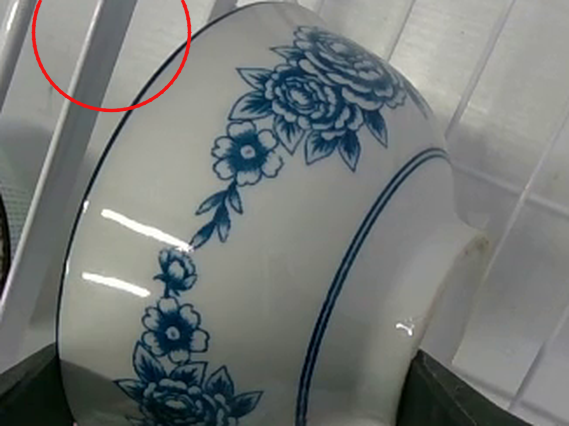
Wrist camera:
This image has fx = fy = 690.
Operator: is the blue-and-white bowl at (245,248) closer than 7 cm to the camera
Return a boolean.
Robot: False
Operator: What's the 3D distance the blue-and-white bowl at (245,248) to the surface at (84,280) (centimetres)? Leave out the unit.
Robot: 2.9
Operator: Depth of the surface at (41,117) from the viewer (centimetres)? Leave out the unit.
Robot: 30.4
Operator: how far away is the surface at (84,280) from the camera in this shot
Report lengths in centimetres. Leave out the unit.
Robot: 11.9
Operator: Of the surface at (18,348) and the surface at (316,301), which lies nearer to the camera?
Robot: surface at (316,301)
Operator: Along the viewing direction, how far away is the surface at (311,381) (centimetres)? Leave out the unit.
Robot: 12.2
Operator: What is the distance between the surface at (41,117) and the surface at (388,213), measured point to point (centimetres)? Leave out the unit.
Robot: 22.2
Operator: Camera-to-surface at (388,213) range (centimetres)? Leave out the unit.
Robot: 12.7
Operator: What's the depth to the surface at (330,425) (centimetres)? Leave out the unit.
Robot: 13.1
